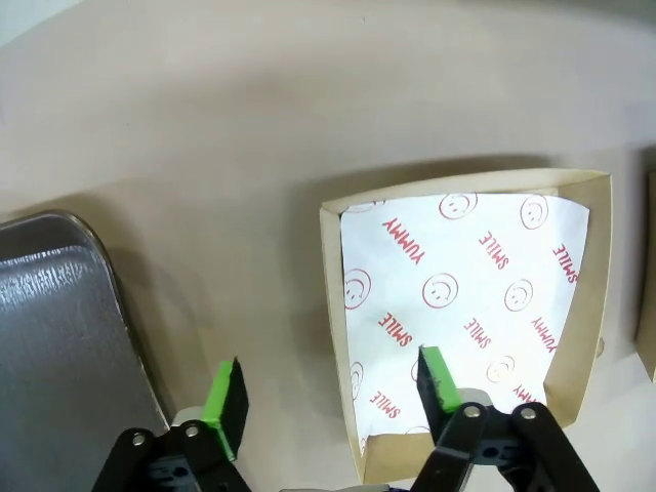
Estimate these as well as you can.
Estimate the camera's range to the spot at pixel 326,155. No need to be exact. Write numbers in words. -> fifteen centimetres
I'm checking: the spot at pixel 487,226 further than 30 centimetres from the camera? (Y/N) -> N
Calculate the distance from the spot at pixel 487,226 to the spot at pixel 279,116. No need to be exact. Write numbers in words. -> ten centimetres
